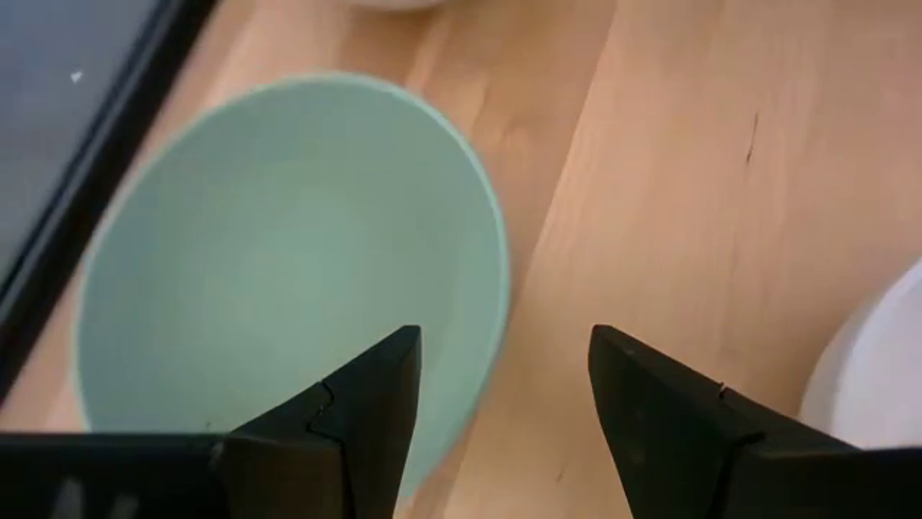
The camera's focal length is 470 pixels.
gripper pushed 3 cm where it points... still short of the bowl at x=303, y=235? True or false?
True.
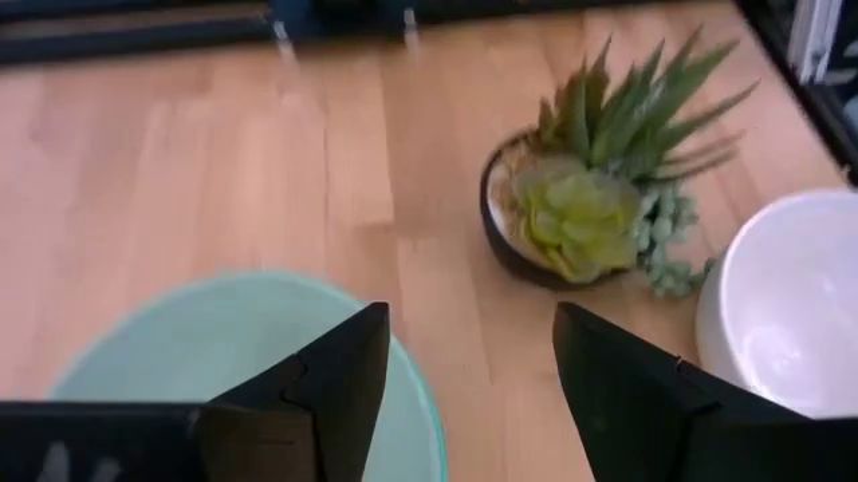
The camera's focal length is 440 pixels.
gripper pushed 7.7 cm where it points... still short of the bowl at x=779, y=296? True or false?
True.
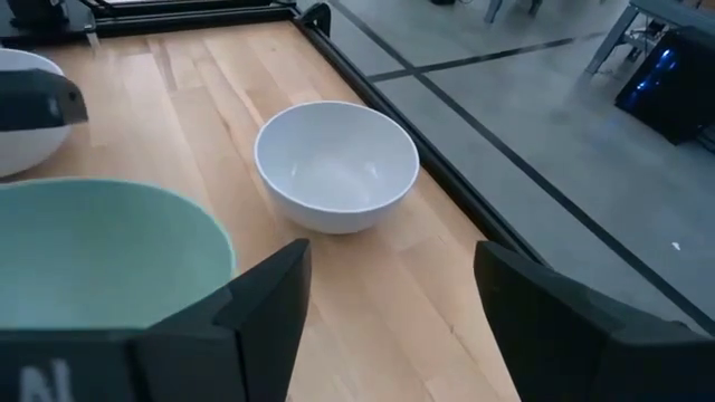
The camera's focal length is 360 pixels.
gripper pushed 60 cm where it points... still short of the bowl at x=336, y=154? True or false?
False.
